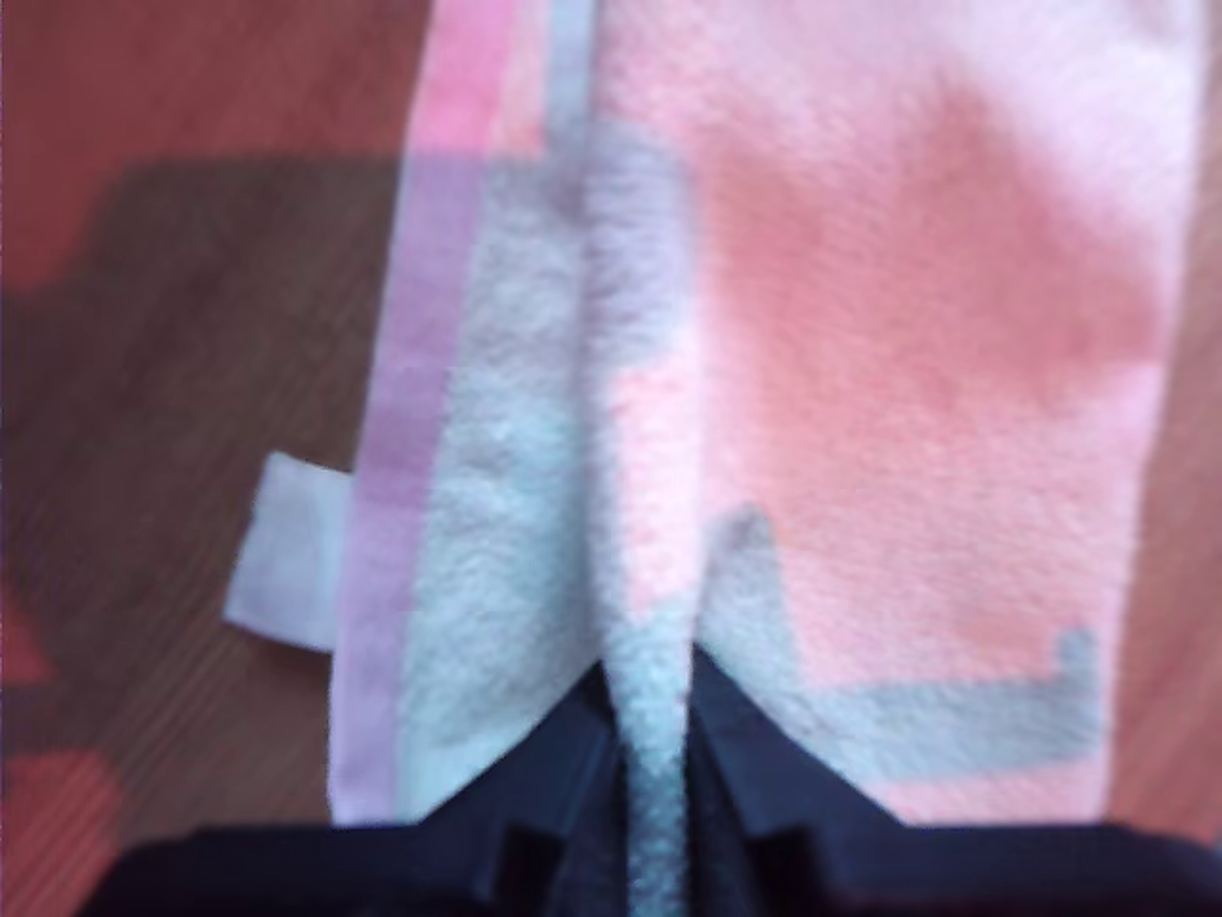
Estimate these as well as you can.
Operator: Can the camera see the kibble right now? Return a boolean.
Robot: False
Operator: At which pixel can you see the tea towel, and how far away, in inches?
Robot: (900, 325), 6 inches
